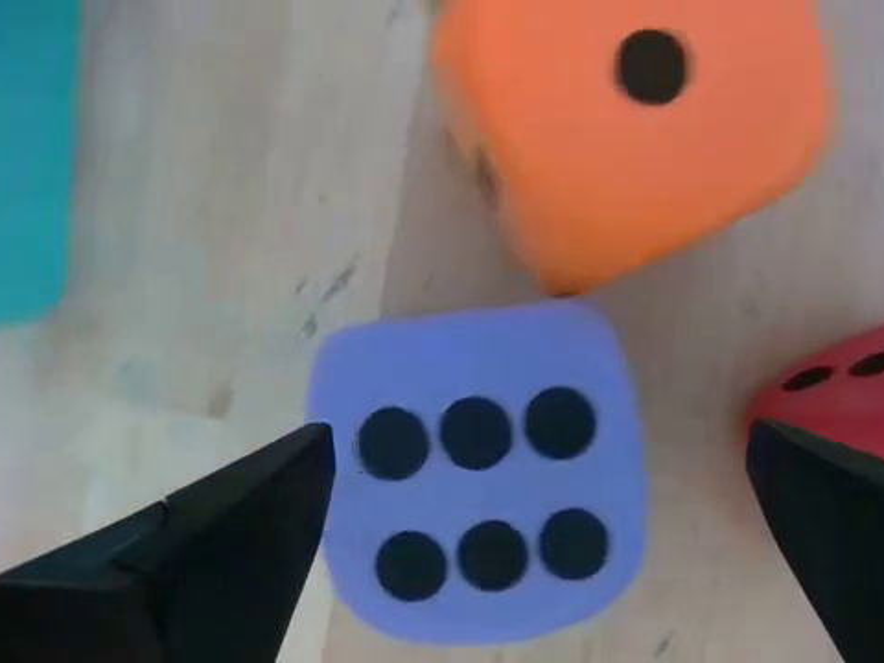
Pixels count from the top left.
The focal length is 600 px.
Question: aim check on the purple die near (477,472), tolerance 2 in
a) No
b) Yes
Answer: b

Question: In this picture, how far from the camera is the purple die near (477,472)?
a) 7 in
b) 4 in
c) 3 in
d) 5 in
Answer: d

